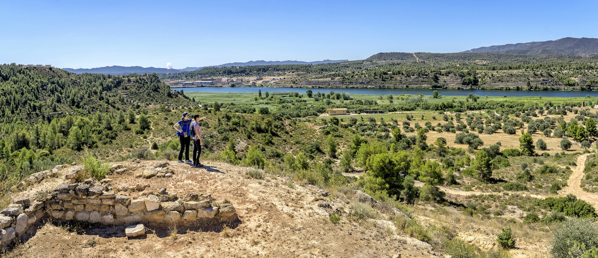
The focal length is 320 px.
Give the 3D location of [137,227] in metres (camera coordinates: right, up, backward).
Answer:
(-3.74, -2.27, -7.31)

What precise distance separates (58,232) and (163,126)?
33342mm

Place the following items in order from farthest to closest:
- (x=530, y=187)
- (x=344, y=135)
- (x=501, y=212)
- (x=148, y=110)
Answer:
(x=148, y=110)
(x=344, y=135)
(x=530, y=187)
(x=501, y=212)

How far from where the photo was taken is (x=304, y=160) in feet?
94.5

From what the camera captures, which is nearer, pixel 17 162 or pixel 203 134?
pixel 17 162

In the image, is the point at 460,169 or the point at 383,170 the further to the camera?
the point at 460,169

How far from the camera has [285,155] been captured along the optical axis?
34438 millimetres

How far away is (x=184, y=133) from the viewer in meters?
11.4

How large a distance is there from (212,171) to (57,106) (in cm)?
6210

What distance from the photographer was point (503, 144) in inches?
1843

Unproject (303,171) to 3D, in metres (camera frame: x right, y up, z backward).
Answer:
(0.20, -1.95, -14.51)

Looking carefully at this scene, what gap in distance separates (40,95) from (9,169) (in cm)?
5289

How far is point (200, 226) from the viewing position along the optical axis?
302 inches

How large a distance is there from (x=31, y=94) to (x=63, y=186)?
66265mm

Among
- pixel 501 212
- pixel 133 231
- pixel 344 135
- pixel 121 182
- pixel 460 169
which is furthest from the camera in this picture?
pixel 344 135

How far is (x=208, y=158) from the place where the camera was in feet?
50.1

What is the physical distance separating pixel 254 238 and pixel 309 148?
108 ft

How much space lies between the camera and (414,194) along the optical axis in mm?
23750

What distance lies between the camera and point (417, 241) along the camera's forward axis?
8.25m

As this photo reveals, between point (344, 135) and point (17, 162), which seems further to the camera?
point (344, 135)

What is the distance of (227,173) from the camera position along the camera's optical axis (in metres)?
11.4

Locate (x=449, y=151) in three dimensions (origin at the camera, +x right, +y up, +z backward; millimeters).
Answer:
(20047, -2924, -42125)

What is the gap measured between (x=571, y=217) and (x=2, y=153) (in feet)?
129
